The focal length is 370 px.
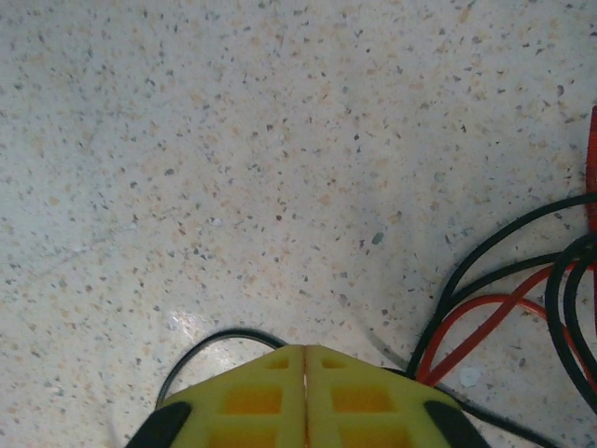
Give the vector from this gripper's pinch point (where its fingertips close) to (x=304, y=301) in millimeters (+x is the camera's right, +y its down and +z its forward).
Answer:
(1, -4, 58)

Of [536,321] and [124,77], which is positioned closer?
[536,321]

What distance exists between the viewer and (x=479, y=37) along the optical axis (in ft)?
0.45

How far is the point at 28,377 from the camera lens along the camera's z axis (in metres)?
0.18

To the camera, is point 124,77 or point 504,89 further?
point 124,77

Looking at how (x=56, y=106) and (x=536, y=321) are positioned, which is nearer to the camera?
(x=536, y=321)

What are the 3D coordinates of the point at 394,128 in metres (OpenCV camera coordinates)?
(0.037, -0.039, 0.144)

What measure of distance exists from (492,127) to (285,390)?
124 mm

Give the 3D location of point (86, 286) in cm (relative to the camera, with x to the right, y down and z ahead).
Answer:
(-10.0, 2.7, 17.0)

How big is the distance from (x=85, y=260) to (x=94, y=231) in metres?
0.01

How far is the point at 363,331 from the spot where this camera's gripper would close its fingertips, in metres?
0.06

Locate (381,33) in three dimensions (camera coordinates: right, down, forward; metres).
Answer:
(0.033, -0.078, 0.145)

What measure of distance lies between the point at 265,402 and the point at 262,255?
3.39 inches

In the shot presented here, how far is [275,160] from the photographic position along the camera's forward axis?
0.15m

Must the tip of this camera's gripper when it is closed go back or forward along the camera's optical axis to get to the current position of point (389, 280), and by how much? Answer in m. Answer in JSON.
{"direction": "forward", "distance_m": 0.052}

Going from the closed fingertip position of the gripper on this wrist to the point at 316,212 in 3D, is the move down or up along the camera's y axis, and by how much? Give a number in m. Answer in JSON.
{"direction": "up", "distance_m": 0.041}

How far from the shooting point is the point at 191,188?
6.30 inches

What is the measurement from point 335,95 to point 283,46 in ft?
0.10

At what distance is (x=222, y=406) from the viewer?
0.07 metres

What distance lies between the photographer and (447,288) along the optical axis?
0.457 ft

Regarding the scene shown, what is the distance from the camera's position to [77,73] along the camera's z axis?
0.17 meters

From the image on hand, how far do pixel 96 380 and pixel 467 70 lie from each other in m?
0.21

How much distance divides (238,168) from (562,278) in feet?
0.43

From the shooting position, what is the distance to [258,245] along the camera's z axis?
155mm

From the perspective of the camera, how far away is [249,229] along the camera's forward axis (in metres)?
0.15
